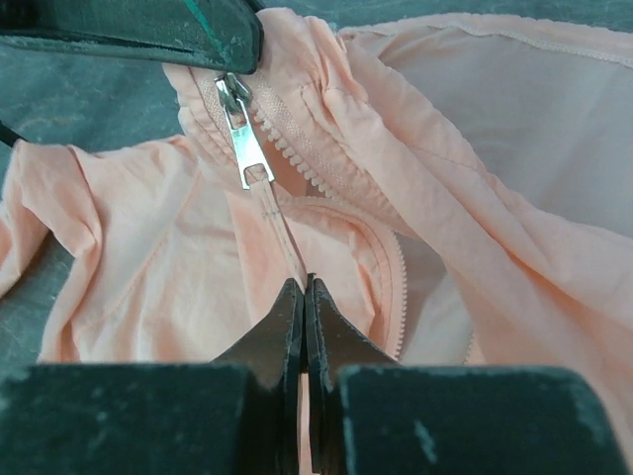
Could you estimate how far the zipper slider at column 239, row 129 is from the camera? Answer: 12.8 cm
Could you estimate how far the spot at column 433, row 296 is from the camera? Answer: 25.1 cm
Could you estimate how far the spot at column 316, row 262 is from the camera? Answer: 27.2 cm
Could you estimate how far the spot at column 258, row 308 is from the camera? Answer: 27.9 cm
